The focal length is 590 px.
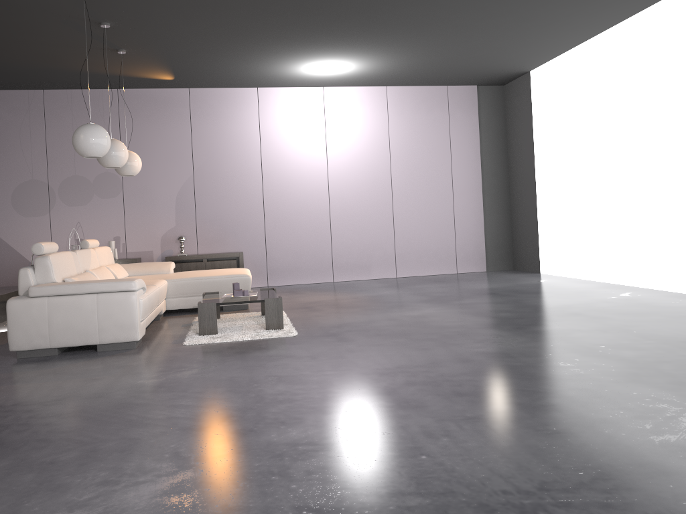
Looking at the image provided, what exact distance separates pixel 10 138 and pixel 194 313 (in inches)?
165

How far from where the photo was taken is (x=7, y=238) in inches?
326

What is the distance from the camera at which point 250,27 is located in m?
6.24

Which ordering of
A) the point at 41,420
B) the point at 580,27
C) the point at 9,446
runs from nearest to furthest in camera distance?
the point at 9,446 → the point at 41,420 → the point at 580,27

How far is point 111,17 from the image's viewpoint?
575cm

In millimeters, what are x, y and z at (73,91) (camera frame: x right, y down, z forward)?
(-3838, -1942, 8445)

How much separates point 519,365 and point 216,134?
647 cm

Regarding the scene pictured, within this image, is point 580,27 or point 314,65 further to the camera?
point 314,65

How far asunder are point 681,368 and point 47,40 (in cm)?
649

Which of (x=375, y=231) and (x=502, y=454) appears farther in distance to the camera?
(x=375, y=231)

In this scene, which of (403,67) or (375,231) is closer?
(403,67)

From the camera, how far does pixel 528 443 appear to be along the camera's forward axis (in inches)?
89.0

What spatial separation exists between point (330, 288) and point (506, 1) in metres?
4.26

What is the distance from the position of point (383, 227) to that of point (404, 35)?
331cm

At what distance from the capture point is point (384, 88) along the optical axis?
9.26 metres

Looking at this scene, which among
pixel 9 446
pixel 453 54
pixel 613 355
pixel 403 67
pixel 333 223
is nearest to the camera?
pixel 9 446

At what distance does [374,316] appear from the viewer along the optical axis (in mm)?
5559

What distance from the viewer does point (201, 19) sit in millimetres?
5927

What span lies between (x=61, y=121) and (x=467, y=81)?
6.03 metres

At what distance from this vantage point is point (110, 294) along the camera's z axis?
4519 mm

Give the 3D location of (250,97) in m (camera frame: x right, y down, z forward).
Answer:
(-1.38, -1.95, 8.89)

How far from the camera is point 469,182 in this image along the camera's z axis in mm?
9502

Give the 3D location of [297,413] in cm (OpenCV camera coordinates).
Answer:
(-21, 87, 278)
